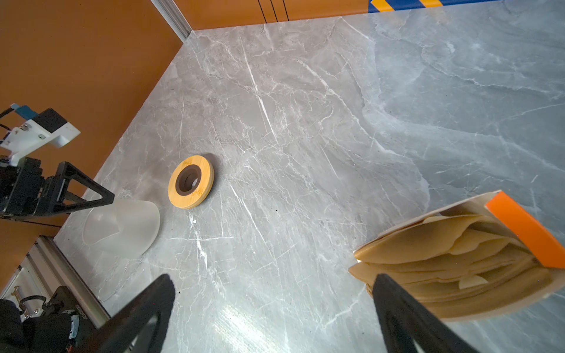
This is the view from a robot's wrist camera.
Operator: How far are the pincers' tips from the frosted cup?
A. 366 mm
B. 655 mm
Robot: A.
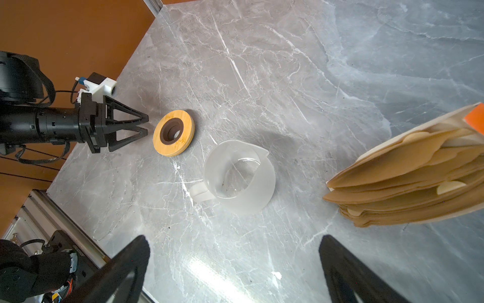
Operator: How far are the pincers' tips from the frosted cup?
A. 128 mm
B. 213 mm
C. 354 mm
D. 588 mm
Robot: B.
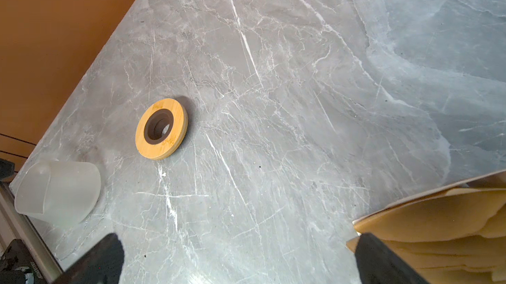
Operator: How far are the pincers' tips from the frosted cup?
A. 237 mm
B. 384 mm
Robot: B.
